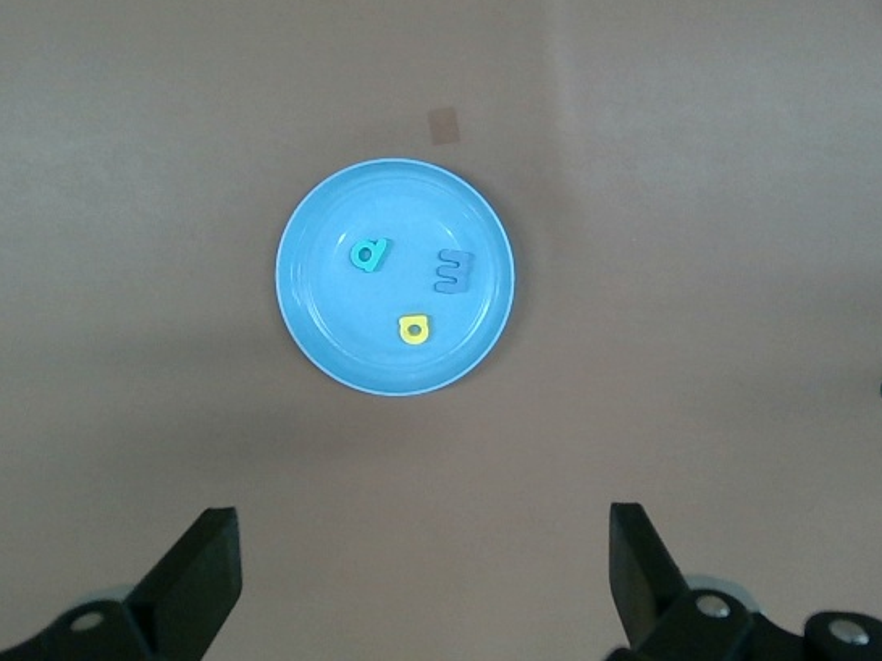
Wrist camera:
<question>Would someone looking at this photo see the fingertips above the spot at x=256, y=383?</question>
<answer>nope</answer>
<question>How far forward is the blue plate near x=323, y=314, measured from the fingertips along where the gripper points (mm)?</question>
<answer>375</answer>
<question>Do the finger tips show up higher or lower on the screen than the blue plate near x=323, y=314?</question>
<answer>lower</answer>
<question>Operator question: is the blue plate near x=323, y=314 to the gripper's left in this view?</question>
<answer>yep</answer>
